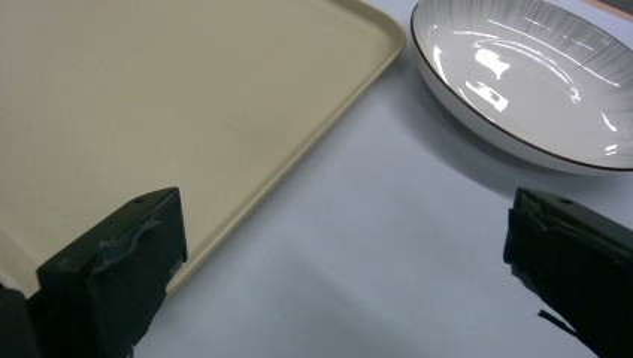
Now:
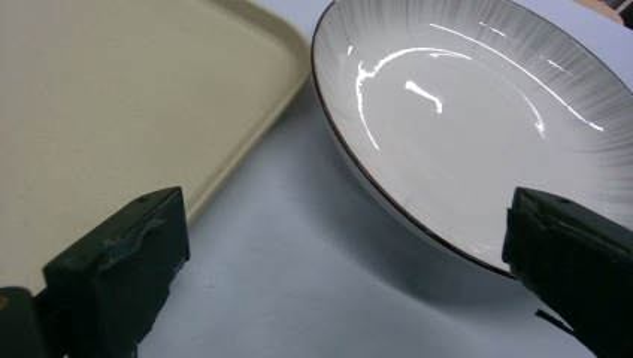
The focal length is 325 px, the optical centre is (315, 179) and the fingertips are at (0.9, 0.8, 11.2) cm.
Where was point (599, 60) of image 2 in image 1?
[625, 46]
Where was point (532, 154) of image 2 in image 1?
[569, 113]
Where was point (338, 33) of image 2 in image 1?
[423, 22]
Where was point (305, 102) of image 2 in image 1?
[399, 66]
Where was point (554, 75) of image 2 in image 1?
[590, 57]
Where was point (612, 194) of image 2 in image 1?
out of view
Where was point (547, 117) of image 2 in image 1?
[583, 89]
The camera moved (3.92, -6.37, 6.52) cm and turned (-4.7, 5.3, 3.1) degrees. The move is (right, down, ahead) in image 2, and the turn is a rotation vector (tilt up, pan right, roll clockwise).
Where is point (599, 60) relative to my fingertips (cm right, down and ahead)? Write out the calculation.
Match in image 1: (625, 46)
Lens distortion: small
Corrected for the turn = (625, 46) rotated by (4.7, -5.3, -3.1) degrees = (575, 10)
Shift in y = 10 − 60 = -50 px
Pixels from centre = 10 − 179 = -169 px
Depth = (focal length × move down − pixels from centre × move ahead) / shift = (325 × (-6.37) − (-169) × 6.52) / (-50) = (-2070.25 − (-1101.88)) / (-50) = -968.37 / (-50) = 19.4 cm
Right of the camera ≈ 17.1 cm
Down from the camera ≈ -7.2 cm
Offset = (right, down, depth) − fingertips = (17.1, -7.2, 19.4) − (0.9, 0.8, 11.2) = (16.2, -8.0, 8.2) cm
Would the fingertips close on that exact spot? no
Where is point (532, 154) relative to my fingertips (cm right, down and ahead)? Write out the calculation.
Match in image 1: (569, 113)
Lens distortion: small
Corrected for the turn = (569, 113) rotated by (4.7, -5.3, -3.1) degrees = (524, 78)
Shift in y = 78 − 154 = -76 px
Pixels from centre = 78 − 179 = -101 px
Depth = (focal length × move down − pixels from centre × move ahead) / shift = (325 × (-6.37) − (-101) × 6.52) / (-76) = (-2070.25 − (-658.52)) / (-76) = -1411.73 / (-76) = 18.6 cm
Right of the camera ≈ 12.6 cm
Down from the camera ≈ -1.5 cm
Offset = (right, down, depth) − fingertips = (12.6, -1.5, 18.6) − (0.9, 0.8, 11.2) = (11.7, -2.3, 7.4) cm
Would the fingertips close on that exact spot? no
